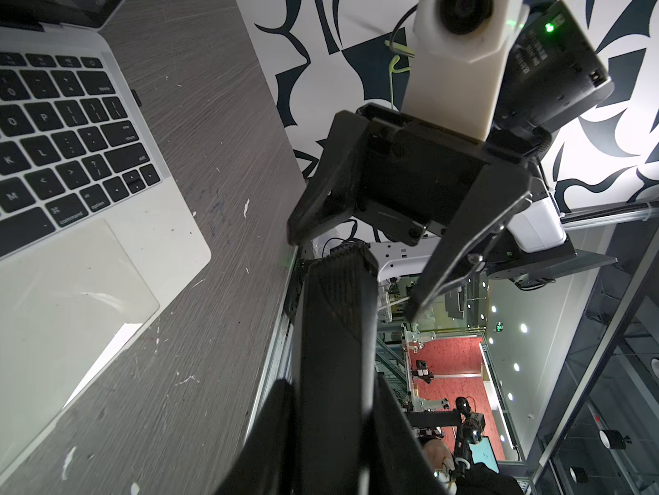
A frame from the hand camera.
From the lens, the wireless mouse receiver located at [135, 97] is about 250 millimetres away.
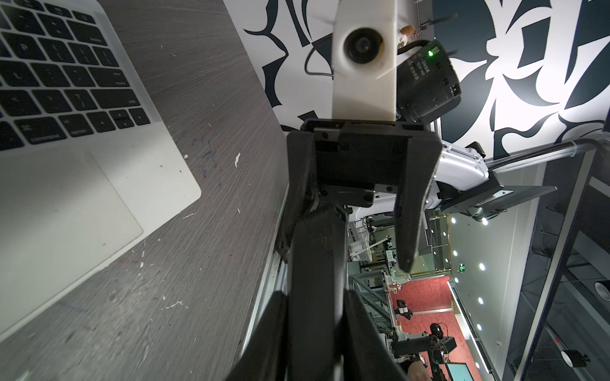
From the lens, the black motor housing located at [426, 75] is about 188 millimetres away.
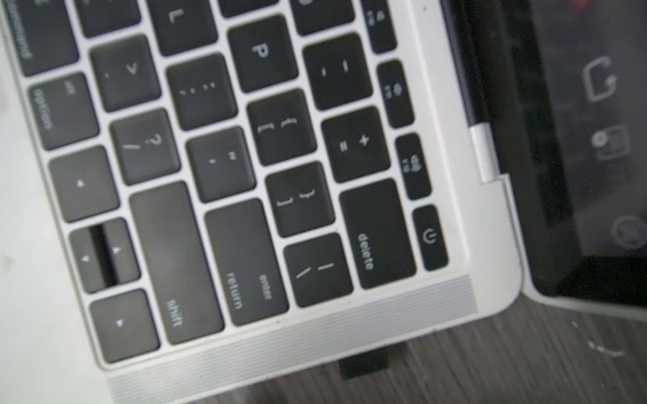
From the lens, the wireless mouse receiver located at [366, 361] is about 97 millimetres away.
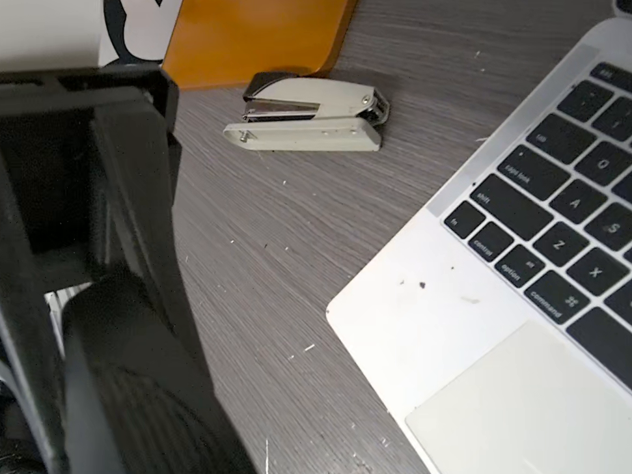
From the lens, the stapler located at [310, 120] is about 365 millimetres away.
